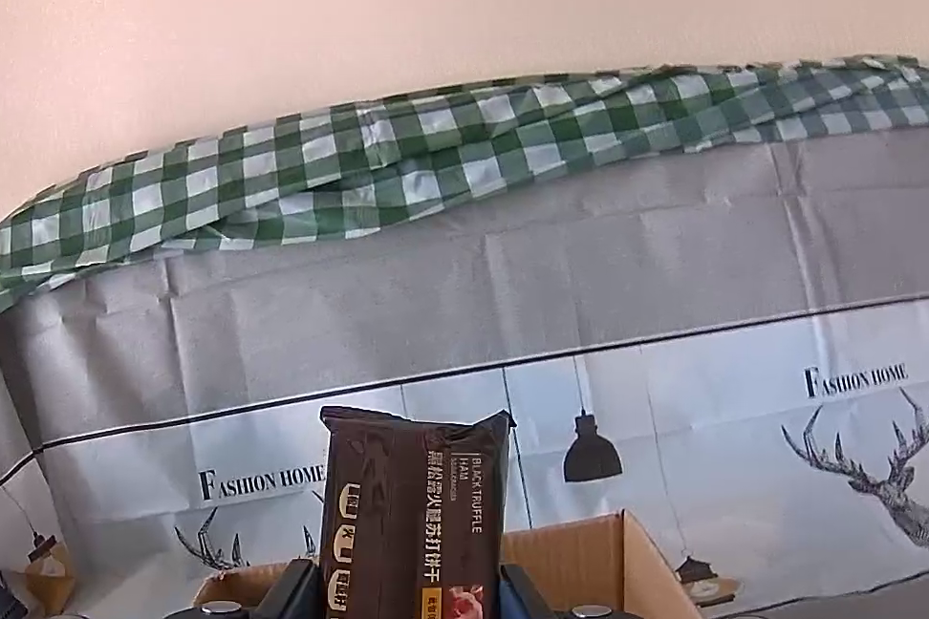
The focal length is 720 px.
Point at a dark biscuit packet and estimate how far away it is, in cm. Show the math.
Pixel: (416, 584)
Opposite edges: (321, 588), (497, 595)
Size in pixels = √((497 − 321)² + (595 − 588)²) = 176 px
Physical size ≈ 3.0 cm
Depth = focal length × physical size / size in pixels = 720 × 3.0 / 176 = 12.3 cm
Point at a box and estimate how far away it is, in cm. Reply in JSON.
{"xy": [607, 536], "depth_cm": 45.0}
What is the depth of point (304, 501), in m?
0.711
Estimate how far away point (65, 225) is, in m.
0.691
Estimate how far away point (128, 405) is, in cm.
70.2
